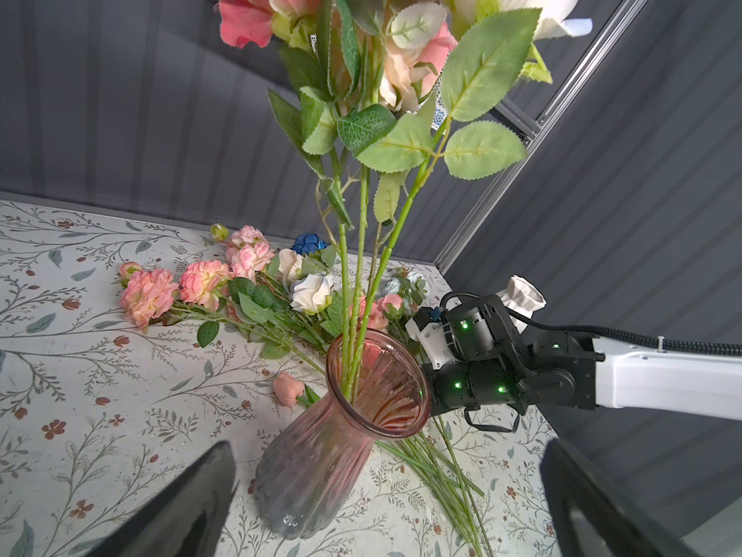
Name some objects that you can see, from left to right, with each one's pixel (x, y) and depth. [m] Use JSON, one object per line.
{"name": "pink artificial rose", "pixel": [147, 295], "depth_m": 0.378}
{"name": "pink artificial rose", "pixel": [200, 281], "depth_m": 0.432}
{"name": "pink artificial rose", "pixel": [245, 261], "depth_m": 0.474}
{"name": "pink artificial rose", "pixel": [248, 234], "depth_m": 0.537}
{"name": "pink artificial rose", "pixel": [287, 389], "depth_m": 0.421}
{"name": "white artificial rose", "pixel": [291, 262], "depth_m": 0.529}
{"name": "pink glass vase", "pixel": [304, 476], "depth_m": 0.283}
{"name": "blue artificial flower", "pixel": [306, 243], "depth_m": 0.571}
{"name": "white artificial rose", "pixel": [312, 294], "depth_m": 0.473}
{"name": "pink artificial rose", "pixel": [408, 74], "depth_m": 0.190}

